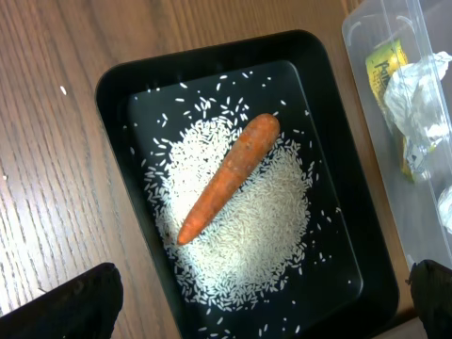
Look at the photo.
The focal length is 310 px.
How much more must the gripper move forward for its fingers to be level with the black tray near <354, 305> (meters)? 0.142 m.
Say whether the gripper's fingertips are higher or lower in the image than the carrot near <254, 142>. Lower.
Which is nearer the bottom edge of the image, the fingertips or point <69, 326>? Point <69, 326>.
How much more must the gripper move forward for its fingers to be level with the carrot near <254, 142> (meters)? 0.165 m.
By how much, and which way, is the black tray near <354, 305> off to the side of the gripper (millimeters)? 90 mm right.
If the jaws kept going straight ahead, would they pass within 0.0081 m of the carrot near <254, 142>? No.
